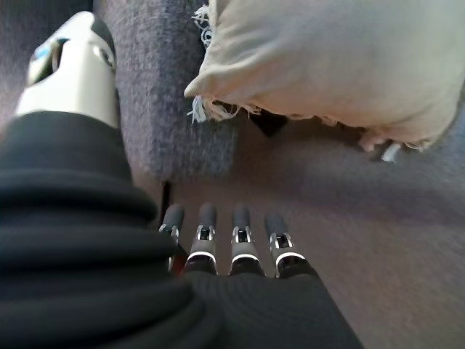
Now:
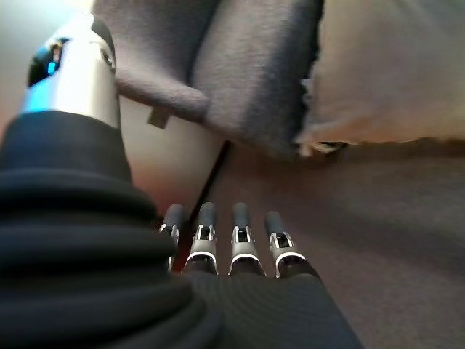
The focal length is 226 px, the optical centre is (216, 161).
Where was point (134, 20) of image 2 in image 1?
out of view
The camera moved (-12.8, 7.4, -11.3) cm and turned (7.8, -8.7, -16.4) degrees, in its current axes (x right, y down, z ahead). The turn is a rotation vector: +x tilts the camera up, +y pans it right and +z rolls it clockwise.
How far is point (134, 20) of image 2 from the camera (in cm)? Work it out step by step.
Match in image 1: out of view, so can't triangulate
Estimated depth: about 77.7 cm
